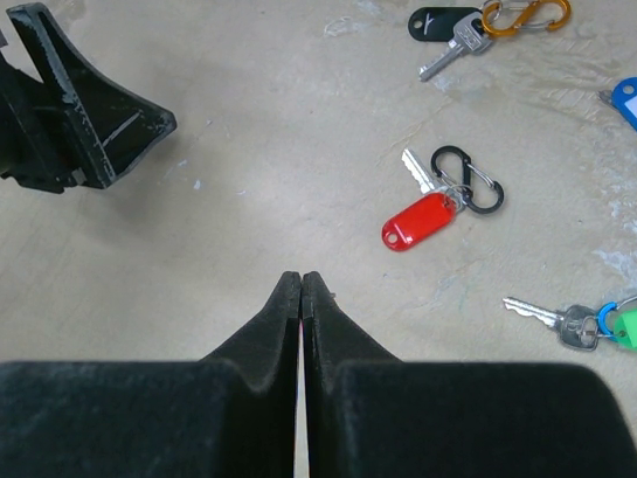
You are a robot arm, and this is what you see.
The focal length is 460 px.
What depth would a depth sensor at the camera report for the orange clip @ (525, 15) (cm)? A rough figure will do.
It's about 28cm away.

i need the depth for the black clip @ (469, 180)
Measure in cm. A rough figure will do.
It's roughly 28cm from the lens.

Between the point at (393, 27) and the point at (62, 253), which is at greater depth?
That's the point at (62, 253).

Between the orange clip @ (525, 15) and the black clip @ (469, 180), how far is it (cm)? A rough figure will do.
Around 11cm.

